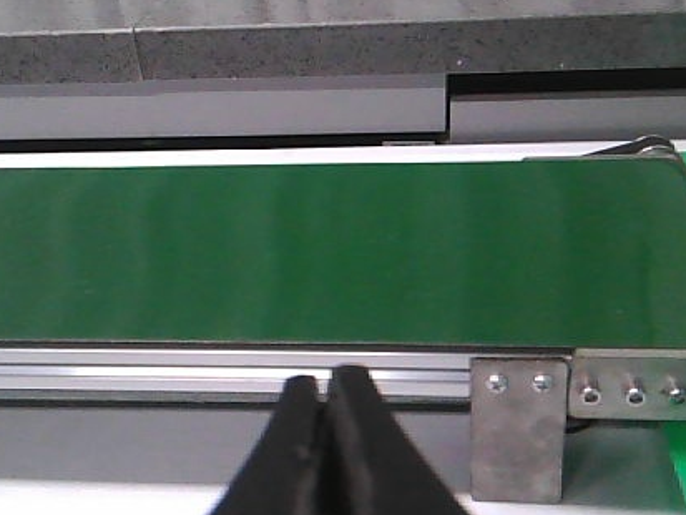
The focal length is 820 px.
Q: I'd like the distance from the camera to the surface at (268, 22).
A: About 55.6 cm
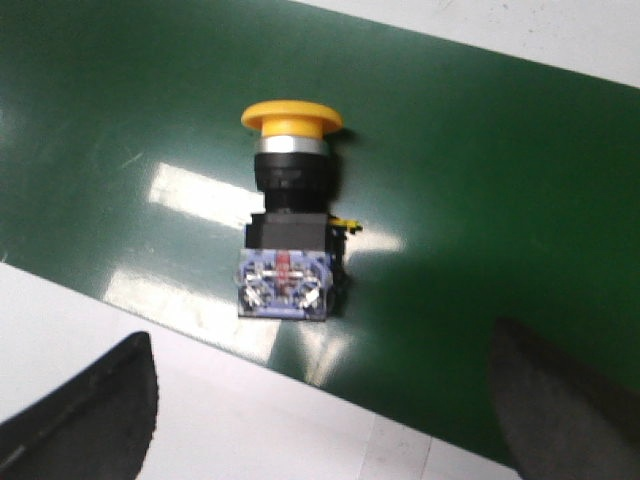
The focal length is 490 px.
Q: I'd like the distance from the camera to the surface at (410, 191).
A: About 19.7 cm
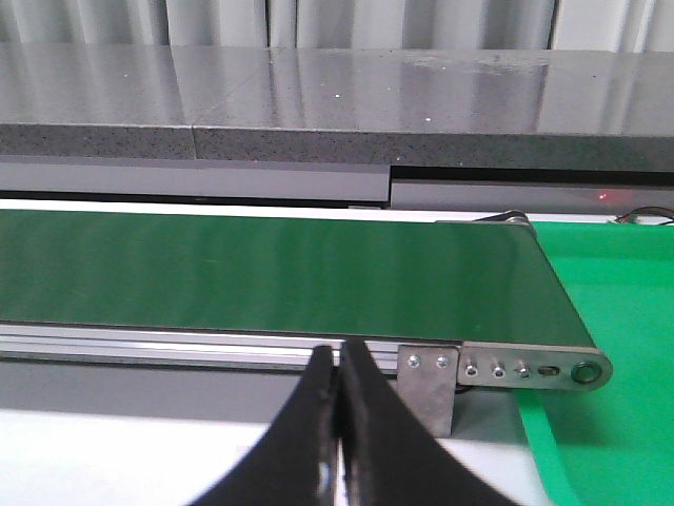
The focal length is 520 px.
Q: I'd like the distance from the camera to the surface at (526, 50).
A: About 107.5 cm
